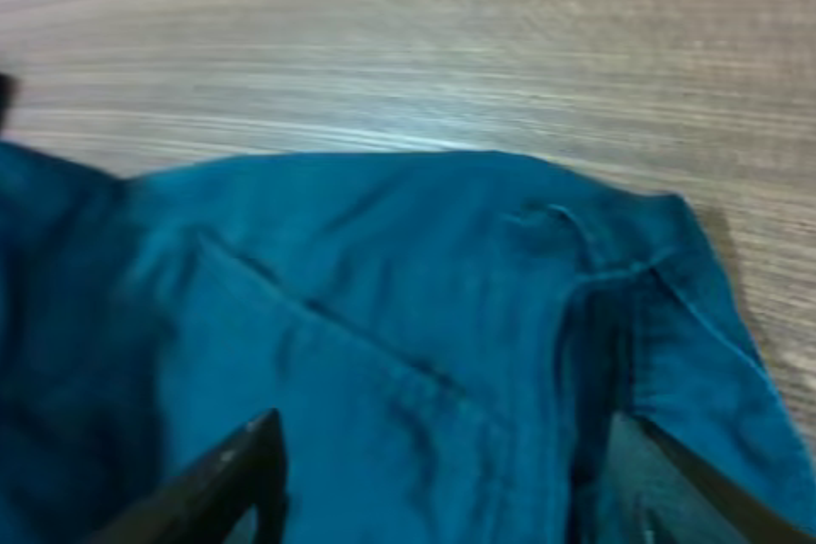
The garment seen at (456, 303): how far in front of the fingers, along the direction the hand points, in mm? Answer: 70
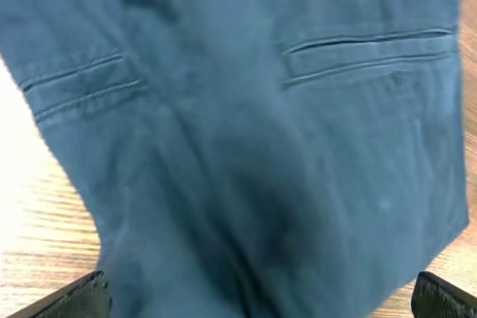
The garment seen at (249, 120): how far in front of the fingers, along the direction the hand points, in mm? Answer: 112
